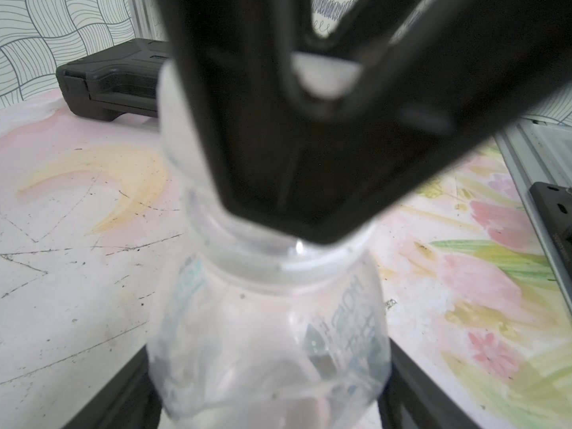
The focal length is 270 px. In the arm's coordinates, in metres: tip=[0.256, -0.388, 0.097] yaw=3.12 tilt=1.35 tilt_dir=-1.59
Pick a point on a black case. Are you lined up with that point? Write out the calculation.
Black case: at (108, 83)
Where the gripper would land if lowered vertically: (269, 424)
Gap right in the picture ≈ -0.219 m
Gap up in the picture ≈ 0.336 m
Picture right, in the arm's axes = (cos(yaw), sin(yaw)) = (cos(3.12), sin(3.12)) = (-1.000, 0.022)
Picture up, in the arm's axes = (-sin(yaw), cos(yaw)) = (-0.022, -1.000)
Move = gap right × picture right + gap up × picture up = -0.219 × (-1.000, 0.022) + 0.336 × (-0.022, -1.000) = (0.212, -0.341) m
New position = tip + move = (0.256, -0.388) + (0.212, -0.341) = (0.468, -0.729) m
Length of the move = √(0.212² + (-0.341)²) = 0.402 m
Lined up (within 0.02 m)? 0.402 ≥ 0.02, so no
